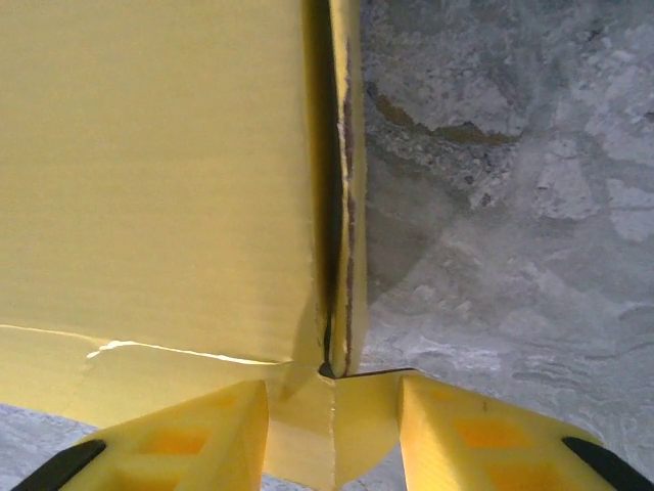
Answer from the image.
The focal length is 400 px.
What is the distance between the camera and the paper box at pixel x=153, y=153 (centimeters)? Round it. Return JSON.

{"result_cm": 10}

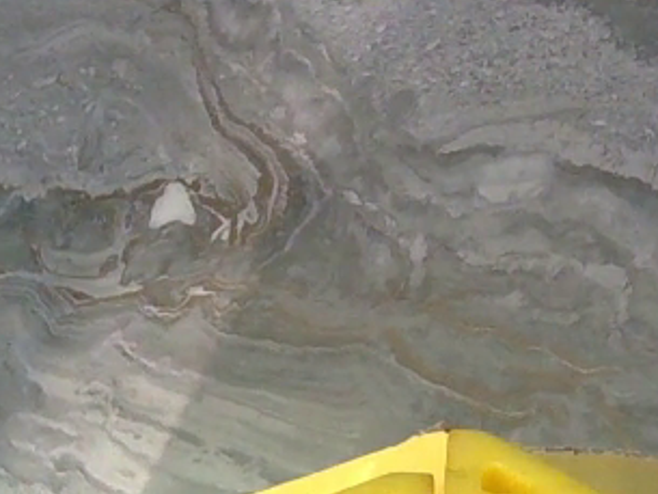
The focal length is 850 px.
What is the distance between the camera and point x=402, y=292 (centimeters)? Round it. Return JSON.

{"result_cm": 26}

